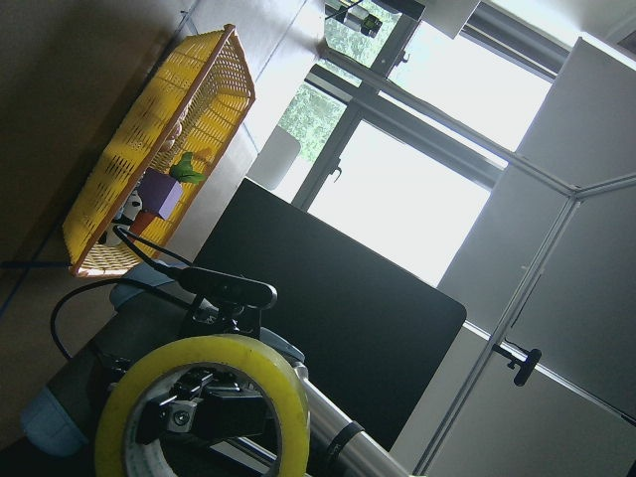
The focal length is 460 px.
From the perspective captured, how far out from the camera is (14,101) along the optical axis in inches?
17.02

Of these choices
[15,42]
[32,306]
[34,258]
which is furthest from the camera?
[32,306]

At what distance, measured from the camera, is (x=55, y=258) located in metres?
0.654

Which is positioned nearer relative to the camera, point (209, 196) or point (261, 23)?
point (261, 23)

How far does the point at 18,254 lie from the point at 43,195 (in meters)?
0.084

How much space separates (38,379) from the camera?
82.0 centimetres

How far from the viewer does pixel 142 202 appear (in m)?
0.715

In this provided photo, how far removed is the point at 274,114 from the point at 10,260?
36.57 inches

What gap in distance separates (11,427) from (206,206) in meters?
0.635

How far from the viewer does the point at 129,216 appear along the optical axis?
0.665m

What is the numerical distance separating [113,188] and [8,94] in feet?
0.618

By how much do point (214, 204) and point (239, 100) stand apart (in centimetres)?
45.6

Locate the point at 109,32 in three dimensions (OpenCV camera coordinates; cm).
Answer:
(-22.8, -22.9, 50.5)

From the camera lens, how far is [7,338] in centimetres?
64.7

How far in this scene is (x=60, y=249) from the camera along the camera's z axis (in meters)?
0.655

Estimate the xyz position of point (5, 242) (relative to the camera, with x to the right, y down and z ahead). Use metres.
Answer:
(-0.363, 0.002, 0.534)

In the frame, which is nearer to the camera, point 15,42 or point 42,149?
point 15,42

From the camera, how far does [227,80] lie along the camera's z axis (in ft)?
2.657

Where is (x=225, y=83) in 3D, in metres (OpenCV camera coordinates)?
(-0.165, -0.279, 0.819)

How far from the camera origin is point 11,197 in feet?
1.645

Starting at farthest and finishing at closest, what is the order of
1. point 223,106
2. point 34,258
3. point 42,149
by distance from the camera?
point 223,106 → point 34,258 → point 42,149

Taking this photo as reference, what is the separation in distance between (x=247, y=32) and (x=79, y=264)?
522 millimetres

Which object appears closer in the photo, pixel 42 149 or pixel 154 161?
pixel 42 149
